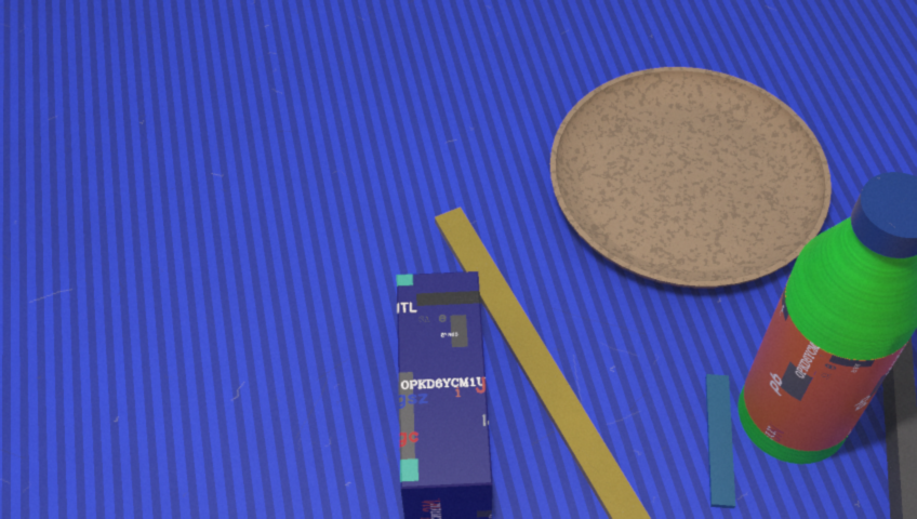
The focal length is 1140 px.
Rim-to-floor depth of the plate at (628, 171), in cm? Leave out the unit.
1.3
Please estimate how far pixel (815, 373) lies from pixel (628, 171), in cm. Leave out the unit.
19.6
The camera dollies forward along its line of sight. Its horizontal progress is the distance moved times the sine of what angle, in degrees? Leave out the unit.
34
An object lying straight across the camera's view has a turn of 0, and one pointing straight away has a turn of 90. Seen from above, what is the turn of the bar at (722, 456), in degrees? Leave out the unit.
85
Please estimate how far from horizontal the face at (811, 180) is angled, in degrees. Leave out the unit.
37
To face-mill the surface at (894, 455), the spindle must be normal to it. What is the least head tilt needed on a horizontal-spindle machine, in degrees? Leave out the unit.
2
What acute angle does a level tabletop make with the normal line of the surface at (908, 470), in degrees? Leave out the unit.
90
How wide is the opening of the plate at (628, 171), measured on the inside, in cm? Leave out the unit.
14.5
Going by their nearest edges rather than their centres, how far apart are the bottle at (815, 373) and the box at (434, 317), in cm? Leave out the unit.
12.4
